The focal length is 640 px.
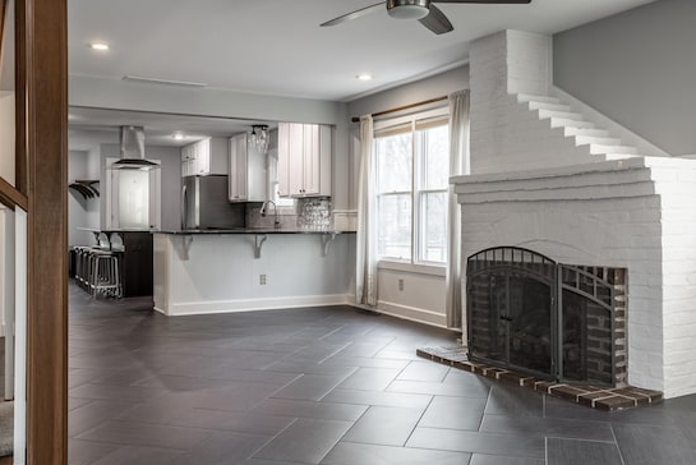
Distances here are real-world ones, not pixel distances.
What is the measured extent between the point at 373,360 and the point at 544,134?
2.00 m

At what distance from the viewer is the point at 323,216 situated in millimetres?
8051

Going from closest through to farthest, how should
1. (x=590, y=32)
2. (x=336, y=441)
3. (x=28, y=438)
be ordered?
(x=28, y=438)
(x=336, y=441)
(x=590, y=32)

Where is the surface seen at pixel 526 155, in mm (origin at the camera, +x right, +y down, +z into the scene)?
(1294, -560, 4622)

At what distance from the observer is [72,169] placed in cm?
1220

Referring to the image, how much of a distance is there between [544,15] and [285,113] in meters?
3.54

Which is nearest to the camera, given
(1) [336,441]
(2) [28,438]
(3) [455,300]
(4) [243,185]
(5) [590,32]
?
(2) [28,438]

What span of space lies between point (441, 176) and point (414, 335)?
62.2 inches

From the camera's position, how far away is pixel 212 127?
347 inches

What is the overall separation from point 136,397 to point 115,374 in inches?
24.0

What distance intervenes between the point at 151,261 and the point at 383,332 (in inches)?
168

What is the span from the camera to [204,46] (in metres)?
5.17

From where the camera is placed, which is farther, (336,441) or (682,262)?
(682,262)

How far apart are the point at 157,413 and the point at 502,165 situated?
3017 mm

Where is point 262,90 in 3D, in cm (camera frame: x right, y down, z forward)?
(-93, -155, 692)

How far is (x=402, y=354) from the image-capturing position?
4825 mm

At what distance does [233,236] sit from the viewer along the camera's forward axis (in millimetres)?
7148

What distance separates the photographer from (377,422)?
3.22 metres

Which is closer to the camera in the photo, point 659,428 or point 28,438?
point 28,438

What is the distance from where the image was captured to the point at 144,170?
1124cm

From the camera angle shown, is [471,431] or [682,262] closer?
[471,431]

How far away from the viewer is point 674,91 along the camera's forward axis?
4.05m

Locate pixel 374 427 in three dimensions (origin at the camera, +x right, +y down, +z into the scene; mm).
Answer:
(131, 952, 3144)
